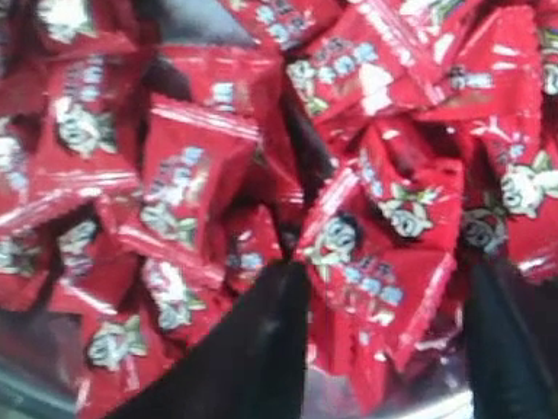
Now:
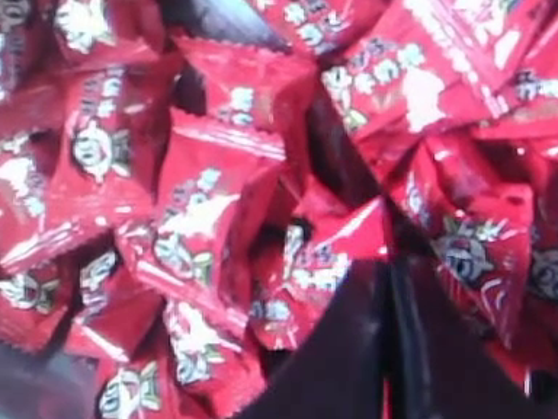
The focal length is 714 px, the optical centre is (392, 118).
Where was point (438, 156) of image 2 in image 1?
[386, 135]
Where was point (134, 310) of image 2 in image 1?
[115, 271]
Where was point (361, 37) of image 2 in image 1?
[321, 36]
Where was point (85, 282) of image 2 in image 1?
[65, 248]
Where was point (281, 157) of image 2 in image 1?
[255, 138]
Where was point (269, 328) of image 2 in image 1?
[244, 276]
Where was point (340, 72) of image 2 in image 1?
[304, 65]
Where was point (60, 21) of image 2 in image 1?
[41, 14]
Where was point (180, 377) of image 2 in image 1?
[163, 325]
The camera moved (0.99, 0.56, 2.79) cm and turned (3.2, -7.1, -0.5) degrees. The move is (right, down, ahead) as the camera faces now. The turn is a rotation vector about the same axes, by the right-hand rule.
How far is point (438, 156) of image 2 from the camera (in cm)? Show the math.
In image 1: (386, 135)
Lens distortion: small
Corrected for the turn = (386, 135) rotated by (-3.2, 7.1, 0.5) degrees = (475, 176)
Parallax in x = 475 − 438 = 37 px
Pixels from centre = 475 − 392 = 83 px
Depth = (focal length × move right − pixels from centre × move ahead) / parallax = (714 × 0.99 − 83 × 2.79) / 37 = (706.86 − 231.57) / 37 = 475.29 / 37 = 12.8 cm
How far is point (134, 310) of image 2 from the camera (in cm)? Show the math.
In image 1: (115, 271)
Lens distortion: small
Corrected for the turn = (115, 271) rotated by (-3.2, 7.1, 0.5) degrees = (208, 304)
Parallax in x = 208 − 134 = 74 px
Pixels from centre = 208 − 392 = -184 px
Depth = (focal length × move right − pixels from centre × move ahead) / parallax = (714 × 0.99 − (-184) × 2.79) / 74 = (706.86 − (-513.36)) / 74 = 1220.22 / 74 = 16.5 cm
